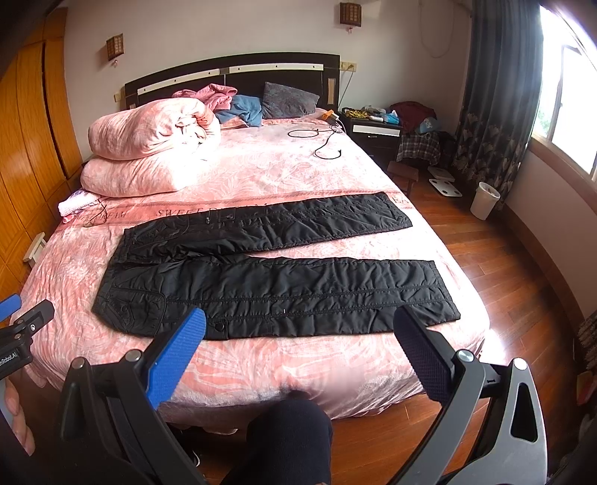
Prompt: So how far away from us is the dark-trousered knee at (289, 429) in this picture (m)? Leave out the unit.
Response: 0.284

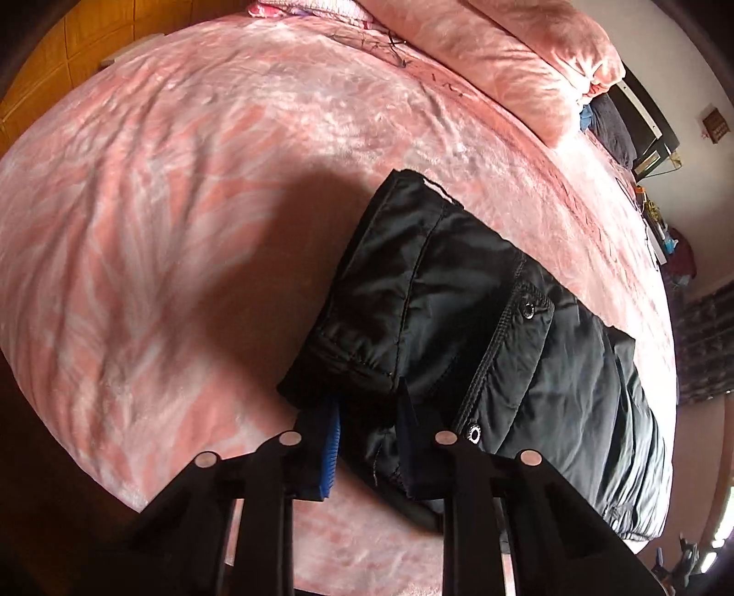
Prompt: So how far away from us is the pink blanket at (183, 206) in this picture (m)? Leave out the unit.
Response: 0.147

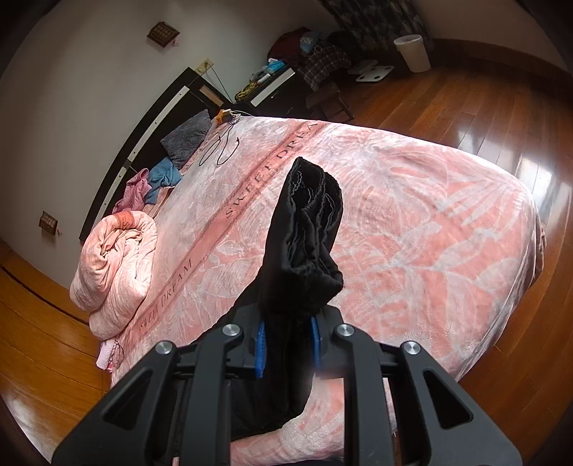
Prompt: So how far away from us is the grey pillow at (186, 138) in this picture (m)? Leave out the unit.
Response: 1.402

